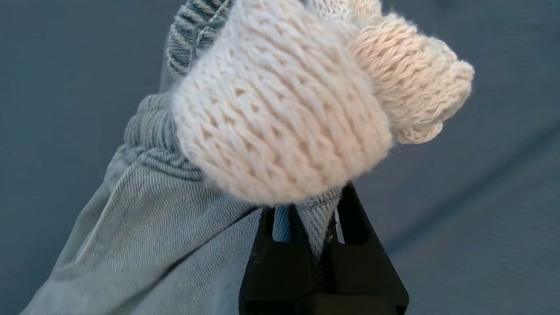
how far apart the spot at pixel (392,224) and the spot at pixel (78,18)
(in centimeters)
Roughly 39.4cm in a straight line.

Between the spot at pixel (42,126) and the spot at pixel (96,33), how far is it in centimeters?
It comes to 11.0cm.

Tell me the distance from the viewpoint to the spot at pixel (438,275). (in centimeters)
I'd estimate 27.8cm.

Are the camera and the spot at pixel (42,126) separated by more than 50cm? (Y/N)
N

So is the spot at pixel (78,18) further from the camera than 12cm, would you say? (Y/N)
Y

Tell me how far into the scene the spot at pixel (72,200) sits, measured from the camera. (in centimeters)
Close to 26.2cm.

